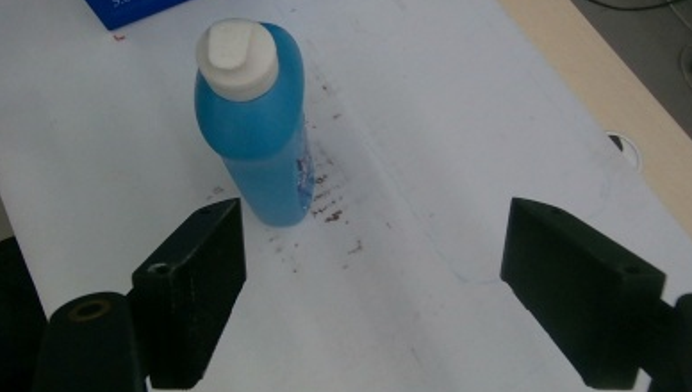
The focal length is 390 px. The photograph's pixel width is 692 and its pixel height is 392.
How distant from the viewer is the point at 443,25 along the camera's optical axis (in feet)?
1.303

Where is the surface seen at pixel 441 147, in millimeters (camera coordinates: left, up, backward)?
(-87, 45, -358)

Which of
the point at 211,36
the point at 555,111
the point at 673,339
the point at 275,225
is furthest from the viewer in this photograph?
the point at 555,111

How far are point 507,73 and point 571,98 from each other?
0.218ft

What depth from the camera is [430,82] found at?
377 millimetres

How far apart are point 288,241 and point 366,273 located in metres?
0.071

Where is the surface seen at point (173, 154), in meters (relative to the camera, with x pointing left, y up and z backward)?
(0.153, 0.037, -0.341)

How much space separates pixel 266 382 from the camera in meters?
0.294

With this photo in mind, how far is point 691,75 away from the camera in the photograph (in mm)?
1206

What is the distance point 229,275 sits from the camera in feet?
0.295

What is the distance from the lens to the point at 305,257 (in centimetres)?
32.3

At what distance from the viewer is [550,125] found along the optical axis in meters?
0.372

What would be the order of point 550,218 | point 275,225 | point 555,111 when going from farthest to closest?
1. point 555,111
2. point 275,225
3. point 550,218

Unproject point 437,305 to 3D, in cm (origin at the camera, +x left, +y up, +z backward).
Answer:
(-7.5, -9.0, -31.8)

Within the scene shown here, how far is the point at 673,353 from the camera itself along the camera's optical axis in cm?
6.4

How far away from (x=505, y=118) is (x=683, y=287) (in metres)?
0.210

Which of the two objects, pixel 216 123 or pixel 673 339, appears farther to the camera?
pixel 216 123

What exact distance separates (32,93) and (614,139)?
561mm

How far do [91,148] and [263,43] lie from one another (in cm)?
26.7

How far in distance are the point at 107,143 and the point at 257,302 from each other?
0.644 ft

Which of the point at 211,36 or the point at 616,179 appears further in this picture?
the point at 616,179

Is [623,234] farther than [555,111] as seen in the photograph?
No

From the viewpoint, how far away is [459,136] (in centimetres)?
36.2
